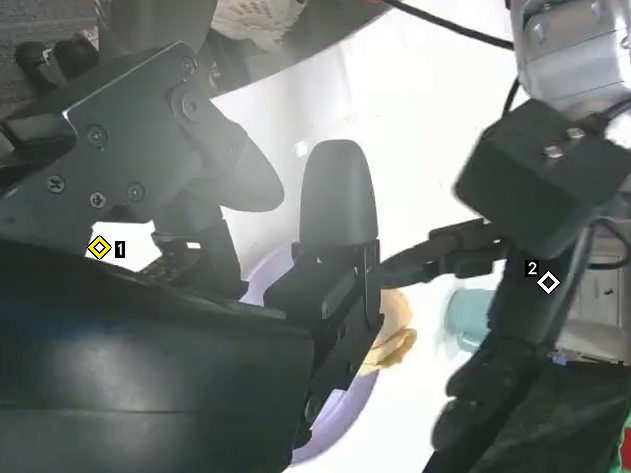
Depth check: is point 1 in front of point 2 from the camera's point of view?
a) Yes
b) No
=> b) No
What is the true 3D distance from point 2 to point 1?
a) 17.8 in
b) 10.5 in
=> b) 10.5 in
